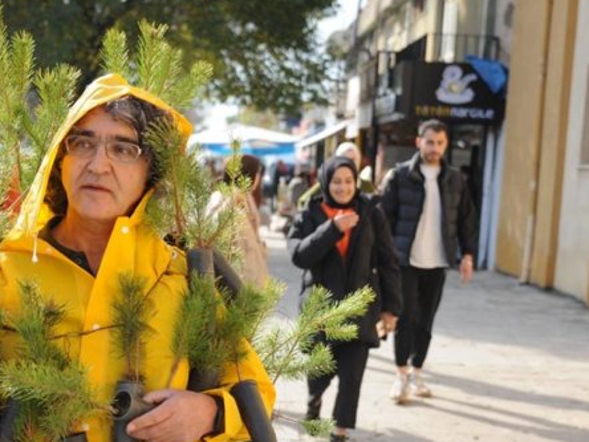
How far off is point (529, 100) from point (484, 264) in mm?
3579

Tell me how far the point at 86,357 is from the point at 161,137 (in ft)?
1.54

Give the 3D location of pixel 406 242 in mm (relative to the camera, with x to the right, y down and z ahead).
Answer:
(825, 158, 7706)

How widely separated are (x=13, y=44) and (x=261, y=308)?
2.50ft

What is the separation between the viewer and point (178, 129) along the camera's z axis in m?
2.14

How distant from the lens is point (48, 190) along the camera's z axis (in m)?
2.26

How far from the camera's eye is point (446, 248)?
7.74m

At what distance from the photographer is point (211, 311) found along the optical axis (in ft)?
6.76

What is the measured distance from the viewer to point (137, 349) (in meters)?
2.02

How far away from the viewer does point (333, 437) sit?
614cm

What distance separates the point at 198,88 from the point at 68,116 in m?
0.29

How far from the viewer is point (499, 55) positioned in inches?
799

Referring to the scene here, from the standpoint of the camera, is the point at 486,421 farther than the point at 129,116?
Yes

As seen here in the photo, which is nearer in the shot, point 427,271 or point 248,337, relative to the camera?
point 248,337

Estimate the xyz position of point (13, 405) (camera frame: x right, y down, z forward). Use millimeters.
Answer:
(-545, 358, 1972)

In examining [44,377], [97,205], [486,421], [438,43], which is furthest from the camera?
[438,43]

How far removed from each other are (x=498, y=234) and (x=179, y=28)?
25.0 ft

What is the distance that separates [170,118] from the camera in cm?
215

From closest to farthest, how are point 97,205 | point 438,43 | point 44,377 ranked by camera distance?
point 44,377 → point 97,205 → point 438,43

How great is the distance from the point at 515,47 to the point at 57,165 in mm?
17805

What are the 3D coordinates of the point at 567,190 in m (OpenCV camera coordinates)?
(4.14, -0.46, 16.10)

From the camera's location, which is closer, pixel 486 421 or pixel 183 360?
pixel 183 360

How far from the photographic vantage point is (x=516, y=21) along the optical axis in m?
19.1
